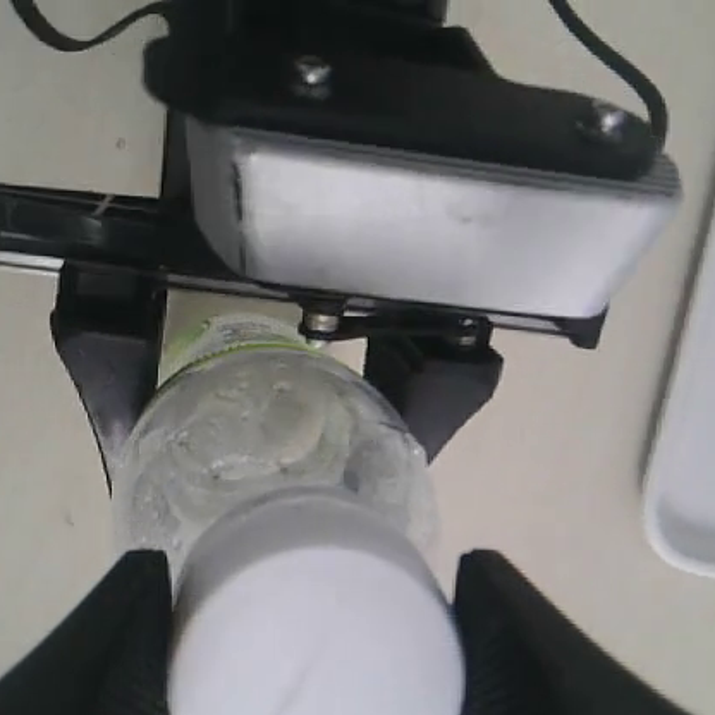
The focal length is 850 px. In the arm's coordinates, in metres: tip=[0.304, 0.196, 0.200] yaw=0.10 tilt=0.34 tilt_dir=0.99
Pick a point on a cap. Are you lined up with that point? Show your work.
Cap: at (317, 666)
Where the gripper would land: (178, 408)
Gap right in the image ≈ -0.005 m (as if seen from straight overhead; perspective puts the point's pixel right of the landing spot)
Gap up in the image ≈ 0.001 m
Image right, in the arm's axes = (cos(yaw), sin(yaw)) = (cos(0.10), sin(0.10)) = (0.995, 0.100)
Image up, in the arm's axes = (-sin(yaw), cos(yaw)) = (-0.100, 0.995)
Move = gap right × image right + gap up × image up = -0.005 × (0.995, 0.100) + 0.001 × (-0.100, 0.995) = (-0.005, 0.000) m
New position = tip + move = (0.304, 0.196) + (-0.005, 0.000) = (0.299, 0.196) m
Distance to move = √((-0.005)² + 0.000²) = 0.005 m
Lined up (within 0.02 m)? 0.005 < 0.02, so yes
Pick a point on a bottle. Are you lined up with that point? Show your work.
Bottle: at (270, 471)
Where the gripper would land: (178, 408)
Gap right in the image ≈ -0.001 m
Gap up in the image ≈ 0.014 m (as if seen from straight overhead; perspective puts the point's pixel below the landing spot)
Image right, in the arm's axes = (cos(yaw), sin(yaw)) = (cos(0.10), sin(0.10)) = (0.995, 0.100)
Image up, in the arm's axes = (-sin(yaw), cos(yaw)) = (-0.100, 0.995)
Move = gap right × image right + gap up × image up = -0.001 × (0.995, 0.100) + 0.014 × (-0.100, 0.995) = (-0.002, 0.014) m
New position = tip + move = (0.304, 0.196) + (-0.002, 0.014) = (0.302, 0.210) m
Distance to move = √((-0.002)² + 0.014²) = 0.014 m
Lined up (within 0.02 m)? 0.014 < 0.02, so yes
